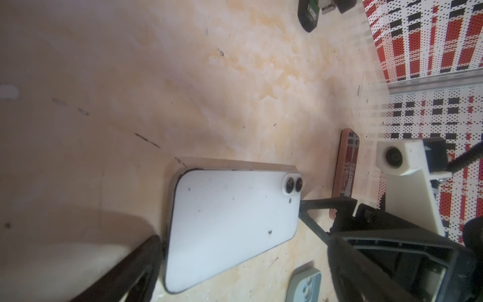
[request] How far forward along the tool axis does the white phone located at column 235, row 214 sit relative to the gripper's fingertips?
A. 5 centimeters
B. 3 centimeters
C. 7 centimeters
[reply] B
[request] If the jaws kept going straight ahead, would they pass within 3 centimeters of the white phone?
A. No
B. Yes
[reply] B
